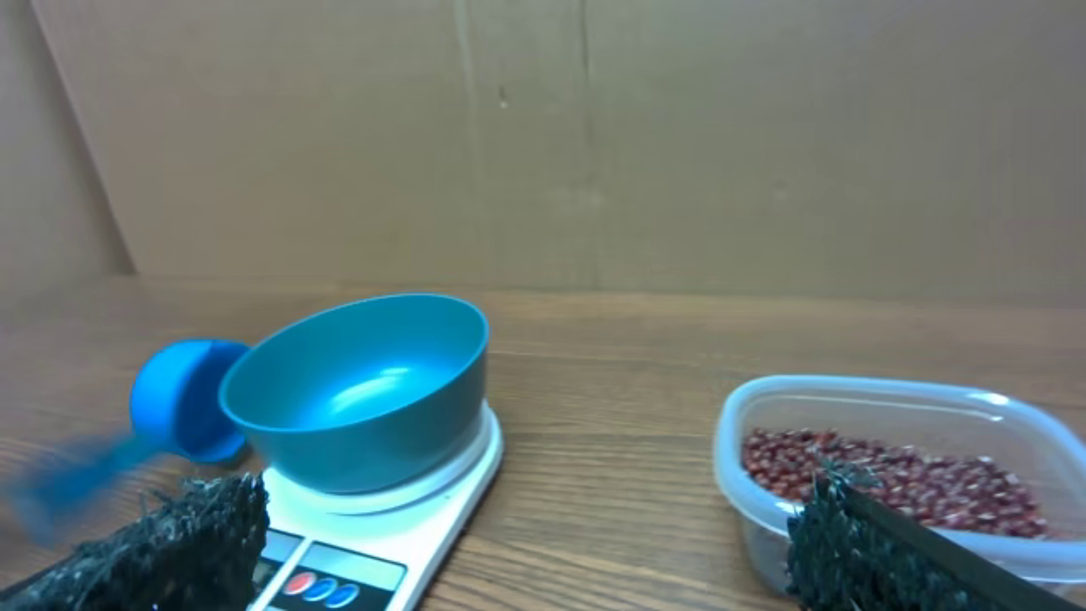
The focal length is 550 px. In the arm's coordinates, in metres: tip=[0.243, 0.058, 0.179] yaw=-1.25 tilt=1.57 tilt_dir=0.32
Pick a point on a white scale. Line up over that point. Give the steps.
White scale: at (357, 550)
Where the gripper would land: below the picture
Error right in the picture ≈ -0.120 m
Error up in the picture ≈ 0.149 m
Picture right, in the arm's axes = (cos(yaw), sin(yaw)) = (cos(-1.25), sin(-1.25)) = (0.315, -0.949)
Picture up, in the arm's axes = (-sin(yaw), cos(yaw)) = (0.949, 0.315)
Move = error right × picture right + error up × picture up = -0.120 × (0.315, -0.949) + 0.149 × (0.949, 0.315) = (0.104, 0.161) m
Target = tip + move = (0.243, 0.058) + (0.104, 0.161) = (0.347, 0.219) m
Length of the move = √(0.104² + 0.161²) = 0.192 m
Already lined up (within 0.02 m)? 0.192 ≥ 0.02, so no
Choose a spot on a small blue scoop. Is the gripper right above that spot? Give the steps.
Small blue scoop: at (182, 426)
Where the gripper would land: below the picture
Error right in the picture ≈ -0.271 m
Error up in the picture ≈ 0.243 m
Picture right, in the arm's axes = (cos(yaw), sin(yaw)) = (cos(-1.25), sin(-1.25)) = (0.315, -0.949)
Picture up, in the arm's axes = (-sin(yaw), cos(yaw)) = (0.949, 0.315)
Move = error right × picture right + error up × picture up = -0.271 × (0.315, -0.949) + 0.243 × (0.949, 0.315) = (0.145, 0.334) m
Target = tip + move = (0.243, 0.058) + (0.145, 0.334) = (0.388, 0.392) m
Length of the move = √(0.145² + 0.334²) = 0.364 m
Lined up (within 0.02 m)? 0.364 ≥ 0.02, so no
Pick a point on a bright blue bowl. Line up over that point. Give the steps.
Bright blue bowl: at (352, 392)
Where the gripper would land: below the picture
Error right in the picture ≈ -0.159 m
Error up in the picture ≈ 0.278 m
Picture right, in the arm's axes = (cos(yaw), sin(yaw)) = (cos(-1.25), sin(-1.25)) = (0.315, -0.949)
Picture up, in the arm's axes = (-sin(yaw), cos(yaw)) = (0.949, 0.315)
Move = error right × picture right + error up × picture up = -0.159 × (0.315, -0.949) + 0.278 × (0.949, 0.315) = (0.214, 0.238) m
Target = tip + move = (0.243, 0.058) + (0.214, 0.238) = (0.457, 0.296) m
Length of the move = √(0.214² + 0.238²) = 0.320 m
Already lined up (within 0.02 m)? 0.320 ≥ 0.02, so no
